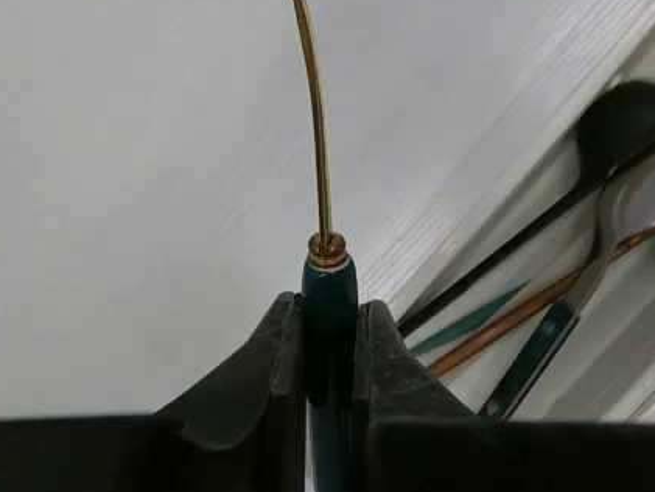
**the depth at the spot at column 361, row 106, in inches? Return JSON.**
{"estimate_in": 12.1}

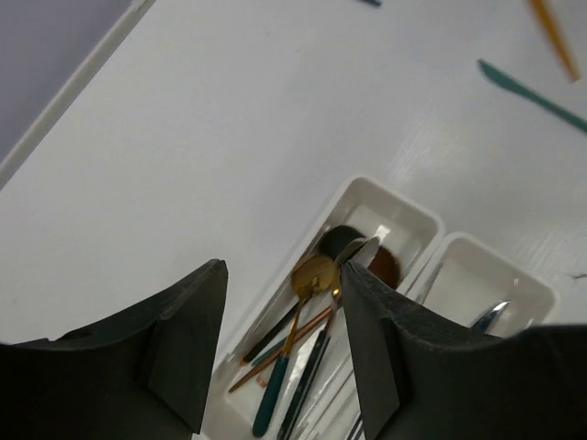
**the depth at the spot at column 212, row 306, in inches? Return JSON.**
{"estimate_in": 5.1}

